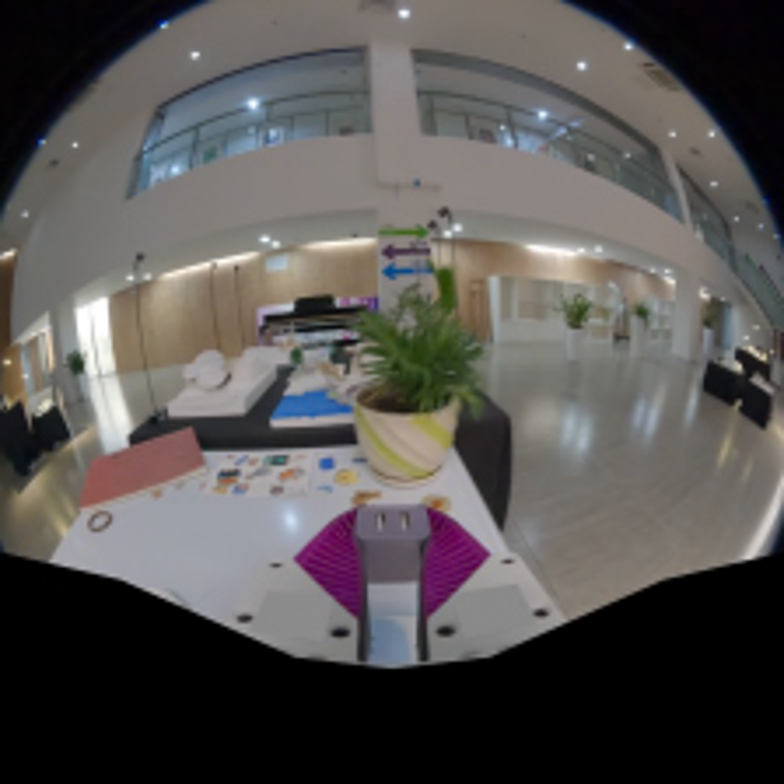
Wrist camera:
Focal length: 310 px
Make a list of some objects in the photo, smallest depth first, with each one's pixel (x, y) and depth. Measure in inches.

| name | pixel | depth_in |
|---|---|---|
| potted green plant | [418, 362] | 17.6 |
| sticker sheet | [278, 474] | 22.5 |
| blue folder | [313, 404] | 35.9 |
| directional arrow sign | [393, 271] | 134.4 |
| potted green plant | [575, 313] | 170.9 |
| potted green plant | [642, 316] | 175.9 |

